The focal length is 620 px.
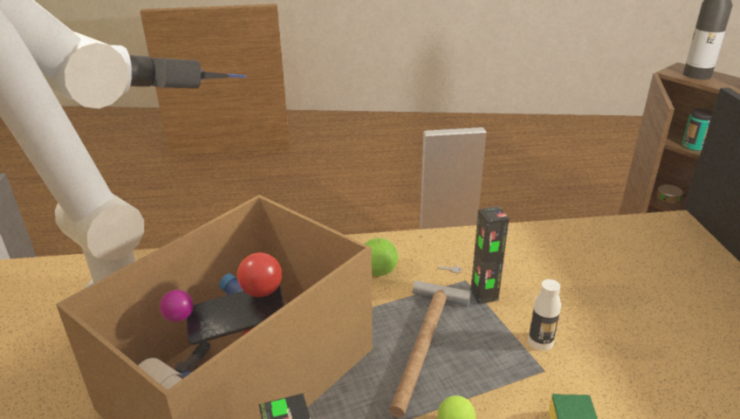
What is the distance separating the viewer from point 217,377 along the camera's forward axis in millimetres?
788

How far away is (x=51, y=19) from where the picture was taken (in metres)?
0.930

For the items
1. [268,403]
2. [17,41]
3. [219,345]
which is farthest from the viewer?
[219,345]

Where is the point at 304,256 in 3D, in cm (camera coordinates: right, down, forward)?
(-11.6, 8.2, 109.4)

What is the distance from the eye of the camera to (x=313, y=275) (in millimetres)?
1100

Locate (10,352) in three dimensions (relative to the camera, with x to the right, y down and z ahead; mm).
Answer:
(-637, 252, 1095)

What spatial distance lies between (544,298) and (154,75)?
0.774 meters

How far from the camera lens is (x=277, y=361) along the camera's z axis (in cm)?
87.8

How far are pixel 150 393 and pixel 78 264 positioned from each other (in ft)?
2.170

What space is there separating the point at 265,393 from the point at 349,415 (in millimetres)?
158

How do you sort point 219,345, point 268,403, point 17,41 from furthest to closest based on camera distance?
point 219,345, point 17,41, point 268,403

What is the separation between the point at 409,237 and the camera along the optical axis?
4.532ft

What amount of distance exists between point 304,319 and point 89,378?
0.337 metres

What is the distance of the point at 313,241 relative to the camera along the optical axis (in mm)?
1056

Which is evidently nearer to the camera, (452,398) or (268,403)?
(268,403)

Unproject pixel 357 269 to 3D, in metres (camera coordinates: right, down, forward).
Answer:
(-0.020, 0.093, 0.963)

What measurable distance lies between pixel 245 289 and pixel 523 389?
477 mm

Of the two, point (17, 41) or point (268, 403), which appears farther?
point (17, 41)

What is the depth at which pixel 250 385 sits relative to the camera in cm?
84.8

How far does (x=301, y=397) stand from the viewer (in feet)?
2.448

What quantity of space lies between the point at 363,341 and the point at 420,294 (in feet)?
0.628

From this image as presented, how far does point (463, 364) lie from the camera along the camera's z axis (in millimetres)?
1057
